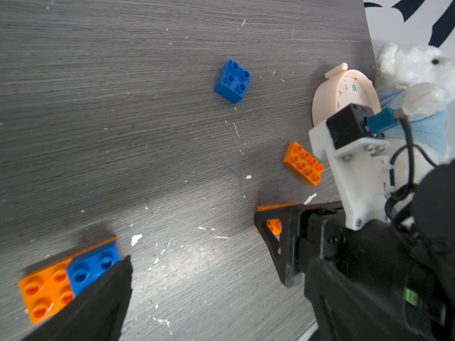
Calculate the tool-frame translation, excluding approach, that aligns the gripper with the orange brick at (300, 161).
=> right: 11.7 cm and down: 2.7 cm
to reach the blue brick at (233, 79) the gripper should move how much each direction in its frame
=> right: 2.0 cm, up: 7.1 cm and forward: 16.3 cm
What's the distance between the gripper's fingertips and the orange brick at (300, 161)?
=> roughly 21.1 cm
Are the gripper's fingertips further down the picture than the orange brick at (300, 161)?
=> yes
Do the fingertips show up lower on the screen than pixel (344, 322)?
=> no
